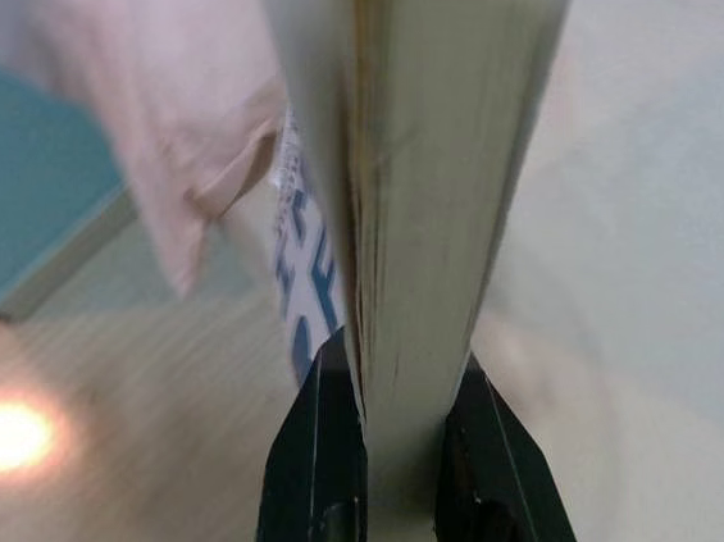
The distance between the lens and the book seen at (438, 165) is 59 mm.
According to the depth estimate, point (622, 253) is 260 mm from the camera.
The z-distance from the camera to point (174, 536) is 860 mm.
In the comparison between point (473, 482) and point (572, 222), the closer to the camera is point (473, 482).
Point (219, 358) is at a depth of 938 mm.
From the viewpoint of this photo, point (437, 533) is 79 mm away.
